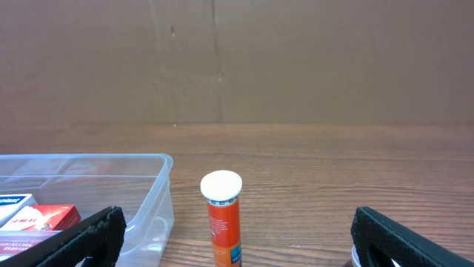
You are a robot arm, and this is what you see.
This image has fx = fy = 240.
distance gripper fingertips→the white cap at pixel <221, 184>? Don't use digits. ten centimetres
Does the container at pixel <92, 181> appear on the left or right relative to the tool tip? left
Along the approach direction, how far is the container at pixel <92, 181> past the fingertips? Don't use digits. twenty-one centimetres
